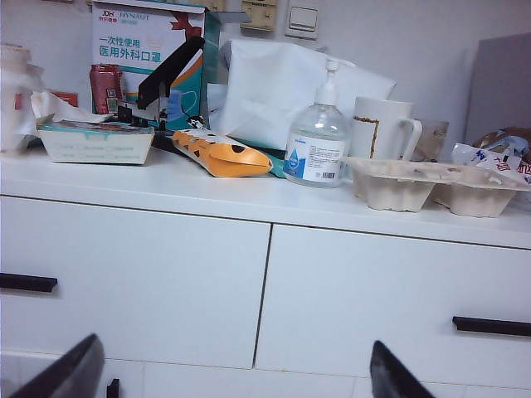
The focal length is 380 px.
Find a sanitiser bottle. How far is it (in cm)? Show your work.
Pixel: (318, 141)
Endpoints: (310, 186), (332, 62)
Size in pixels = sqrt((332 - 310)^2 + (186 - 62)^2) = 126 px
True size ≈ 16.5 cm
Distance = focal length * true size / size in pixels = 380 * 16.5 / 126 = 49.8 cm
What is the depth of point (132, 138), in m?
0.472
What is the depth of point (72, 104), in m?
0.820
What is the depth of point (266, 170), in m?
0.511
